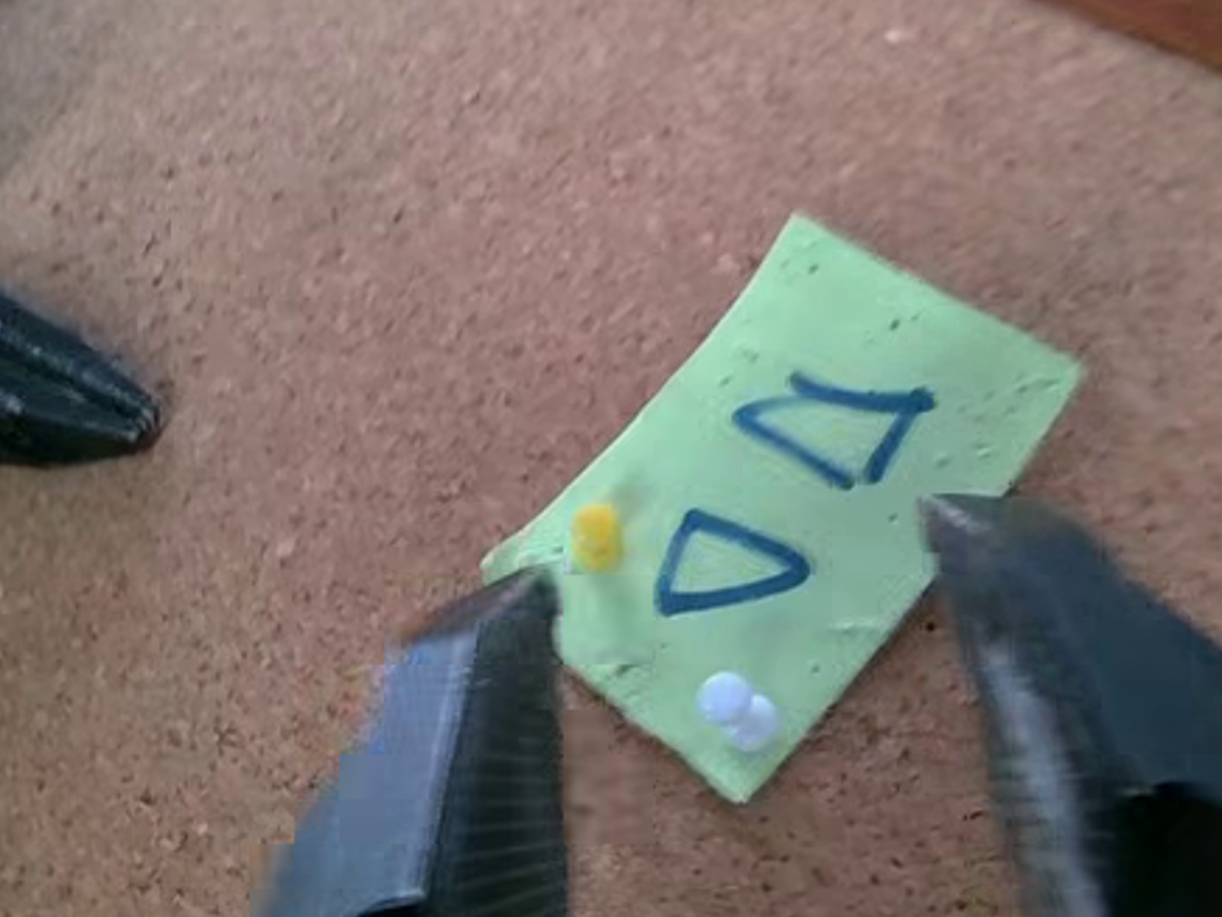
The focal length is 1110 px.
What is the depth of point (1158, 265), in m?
0.177
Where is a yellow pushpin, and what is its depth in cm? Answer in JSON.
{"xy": [595, 537], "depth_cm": 16.9}
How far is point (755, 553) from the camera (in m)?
0.165
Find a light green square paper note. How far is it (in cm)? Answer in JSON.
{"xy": [797, 506], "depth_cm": 16.7}
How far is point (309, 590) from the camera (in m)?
0.173
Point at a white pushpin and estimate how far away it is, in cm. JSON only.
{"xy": [732, 708], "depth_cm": 15.4}
